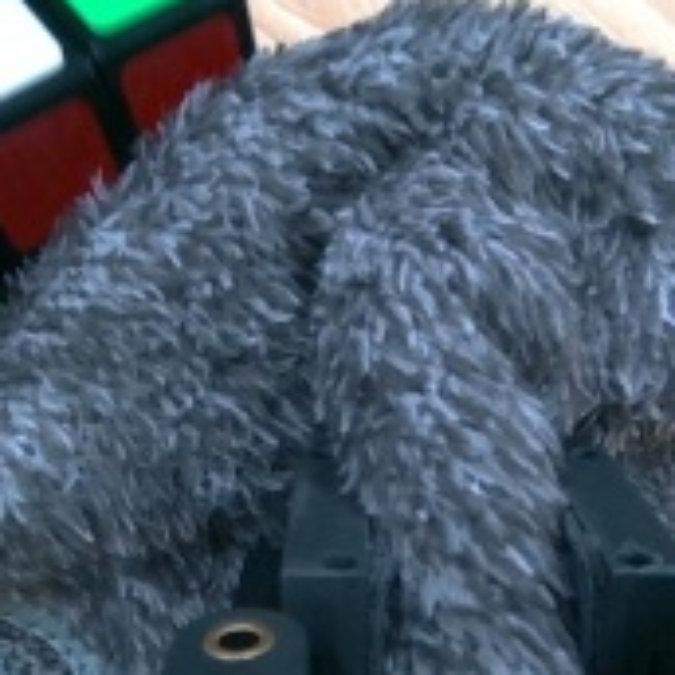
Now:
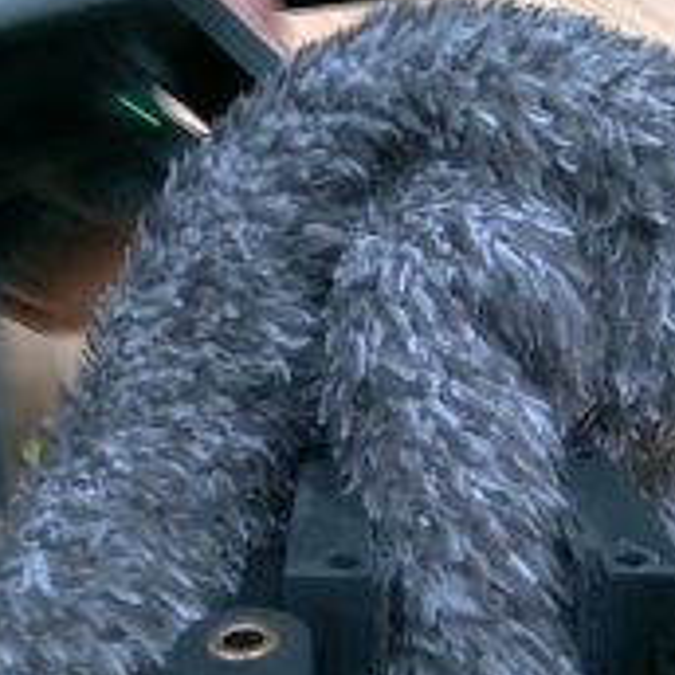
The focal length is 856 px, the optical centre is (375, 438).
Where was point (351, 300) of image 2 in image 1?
moved
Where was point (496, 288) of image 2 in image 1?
moved
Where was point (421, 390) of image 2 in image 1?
moved
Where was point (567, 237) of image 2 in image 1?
moved
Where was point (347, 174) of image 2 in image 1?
moved
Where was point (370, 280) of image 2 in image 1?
moved
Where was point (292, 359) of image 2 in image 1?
moved
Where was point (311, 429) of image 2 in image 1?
moved
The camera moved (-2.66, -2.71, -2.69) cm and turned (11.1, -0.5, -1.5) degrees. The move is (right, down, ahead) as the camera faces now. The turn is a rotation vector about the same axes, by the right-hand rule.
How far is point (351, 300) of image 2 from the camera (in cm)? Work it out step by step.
Same point in image 1: it moved, so can't triangulate
Estimated depth ≈ 8.7 cm
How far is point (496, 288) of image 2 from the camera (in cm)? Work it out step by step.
Same point in image 1: it moved, so can't triangulate
Estimated depth ≈ 8.4 cm
